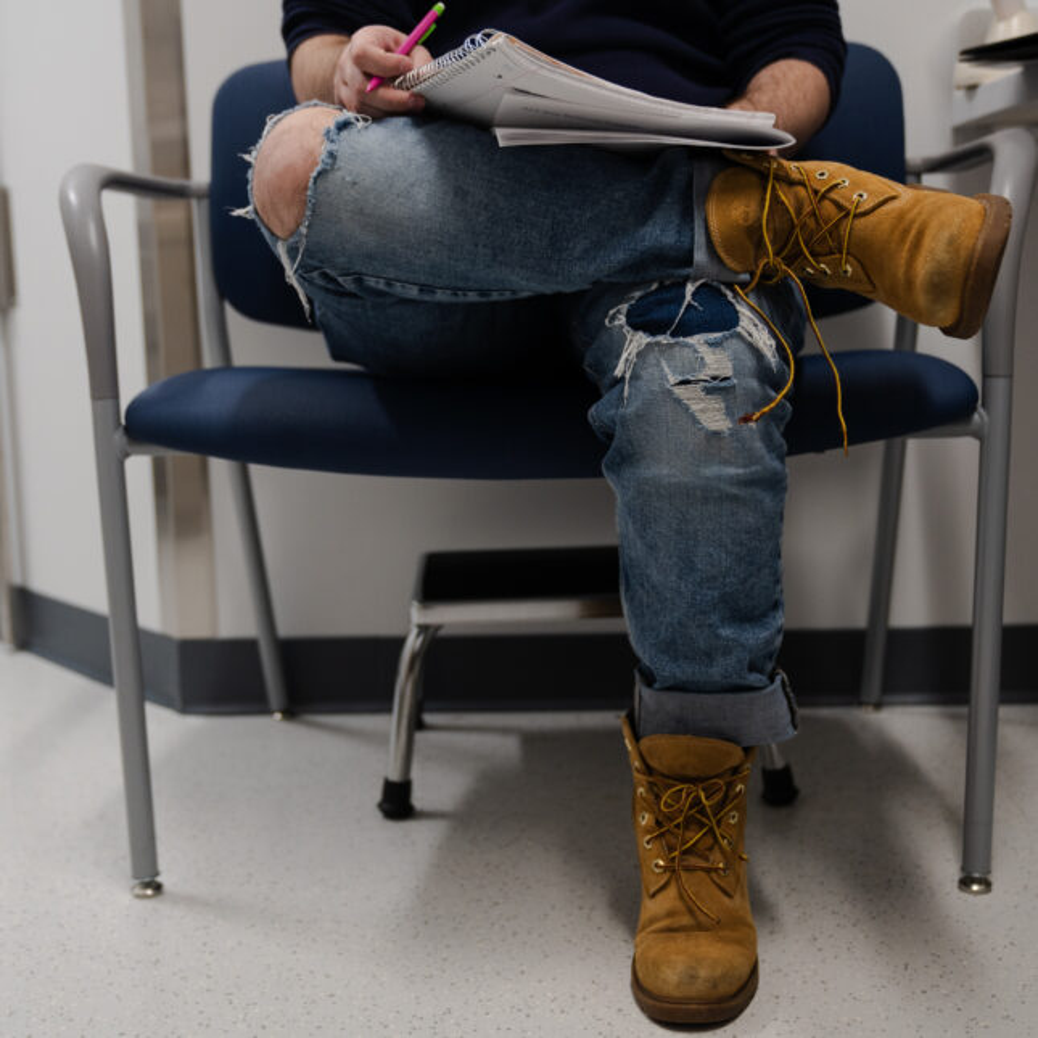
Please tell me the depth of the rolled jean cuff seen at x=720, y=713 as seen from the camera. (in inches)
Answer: 53.7
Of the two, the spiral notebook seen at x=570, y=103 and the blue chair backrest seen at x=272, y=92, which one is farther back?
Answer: blue chair backrest
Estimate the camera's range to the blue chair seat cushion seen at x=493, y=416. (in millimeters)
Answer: 1490
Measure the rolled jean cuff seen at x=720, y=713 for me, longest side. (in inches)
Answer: 5.2
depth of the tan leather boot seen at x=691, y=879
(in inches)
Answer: 55.0
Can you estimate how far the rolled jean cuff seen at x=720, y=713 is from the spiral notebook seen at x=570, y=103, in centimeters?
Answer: 50.3
